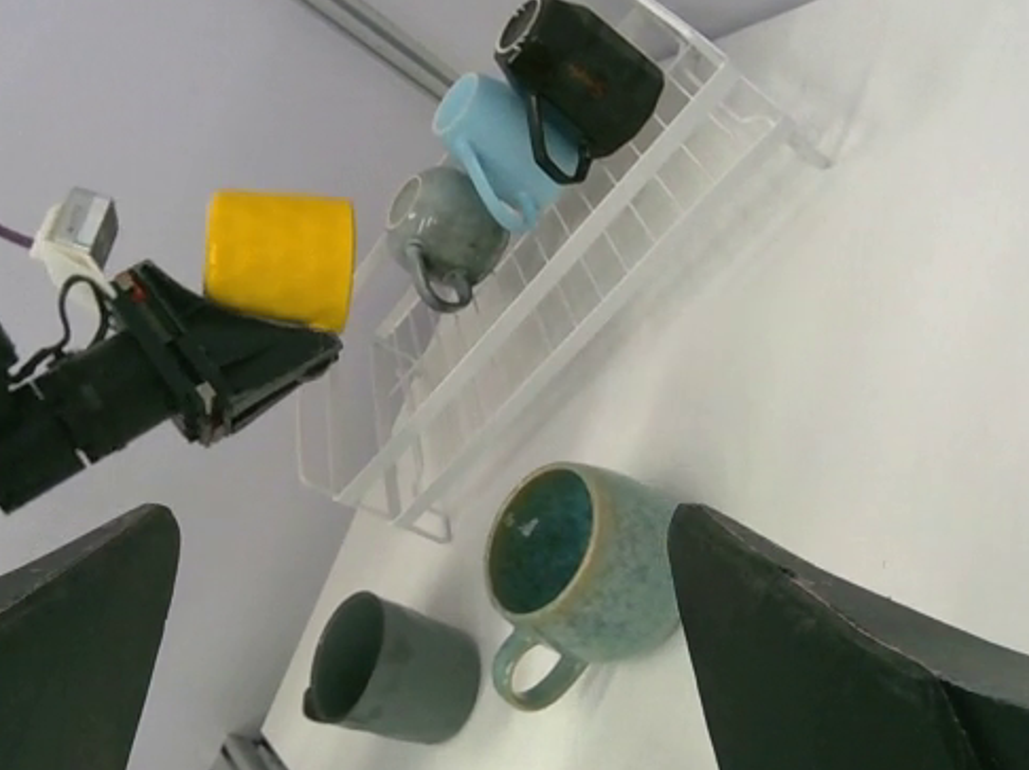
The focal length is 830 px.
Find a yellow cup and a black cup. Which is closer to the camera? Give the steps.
Yellow cup: pixel (280, 250), depth ~ 46.7 cm
Black cup: pixel (581, 77), depth ~ 60.1 cm
Compare the depths: 46.7 < 60.1
Answer: yellow cup
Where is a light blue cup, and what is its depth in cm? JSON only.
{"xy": [477, 119], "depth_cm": 64.2}
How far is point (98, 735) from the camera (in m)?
0.11
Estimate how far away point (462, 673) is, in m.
0.57
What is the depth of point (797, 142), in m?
0.53
